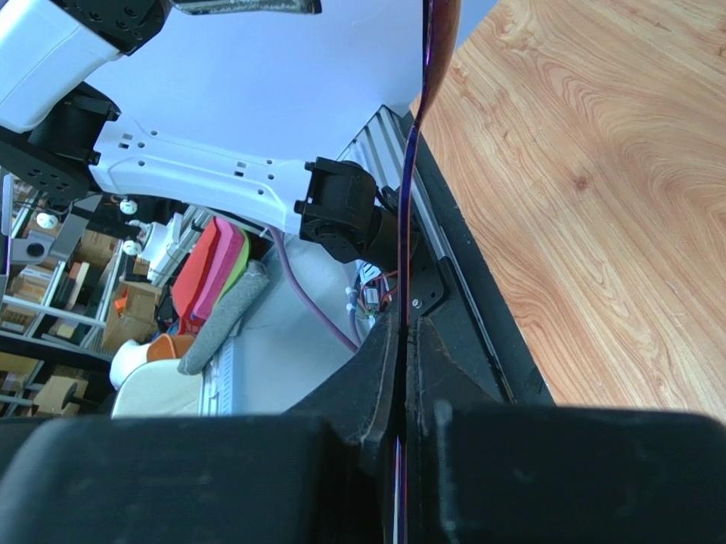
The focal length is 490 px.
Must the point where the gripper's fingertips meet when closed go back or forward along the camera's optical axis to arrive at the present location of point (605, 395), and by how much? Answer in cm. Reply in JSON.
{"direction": "forward", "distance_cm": 18.5}

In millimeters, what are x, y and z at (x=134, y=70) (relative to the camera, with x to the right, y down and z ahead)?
(-311, -277, 692)

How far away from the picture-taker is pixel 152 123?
0.749 metres

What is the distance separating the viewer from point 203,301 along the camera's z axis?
97.1 cm

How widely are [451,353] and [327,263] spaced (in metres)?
0.318

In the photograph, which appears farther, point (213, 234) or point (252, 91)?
point (213, 234)

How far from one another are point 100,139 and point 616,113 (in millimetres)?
465

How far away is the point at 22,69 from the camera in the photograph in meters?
0.355

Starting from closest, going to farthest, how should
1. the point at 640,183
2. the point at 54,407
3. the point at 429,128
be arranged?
1. the point at 640,183
2. the point at 429,128
3. the point at 54,407

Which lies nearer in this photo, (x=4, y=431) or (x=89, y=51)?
(x=89, y=51)

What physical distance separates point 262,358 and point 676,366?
618 mm

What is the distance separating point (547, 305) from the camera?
0.402 metres

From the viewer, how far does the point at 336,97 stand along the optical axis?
76.1 cm

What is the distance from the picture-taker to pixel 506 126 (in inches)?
20.73

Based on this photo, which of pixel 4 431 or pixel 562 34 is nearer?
pixel 562 34

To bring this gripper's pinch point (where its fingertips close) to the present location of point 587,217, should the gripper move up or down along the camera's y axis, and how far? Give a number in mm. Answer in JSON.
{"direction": "up", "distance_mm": 63}

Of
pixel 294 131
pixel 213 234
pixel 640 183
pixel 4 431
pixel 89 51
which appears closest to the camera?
pixel 89 51

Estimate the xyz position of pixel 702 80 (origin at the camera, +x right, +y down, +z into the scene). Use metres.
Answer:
(0.266, -0.151, 0.358)

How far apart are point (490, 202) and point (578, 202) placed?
0.106 metres

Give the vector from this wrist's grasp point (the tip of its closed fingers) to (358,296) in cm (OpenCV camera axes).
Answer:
(-1.6, 1.4, 47.2)

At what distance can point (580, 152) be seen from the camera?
432 mm

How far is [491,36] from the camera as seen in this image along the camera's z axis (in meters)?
0.613

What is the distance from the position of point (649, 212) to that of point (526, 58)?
10.72 inches

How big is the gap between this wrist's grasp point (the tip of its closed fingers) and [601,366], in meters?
0.261

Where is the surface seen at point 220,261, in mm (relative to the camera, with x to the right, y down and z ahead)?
(-262, -19, 929)

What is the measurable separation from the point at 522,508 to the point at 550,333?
0.390 metres

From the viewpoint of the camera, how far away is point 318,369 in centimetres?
65.5
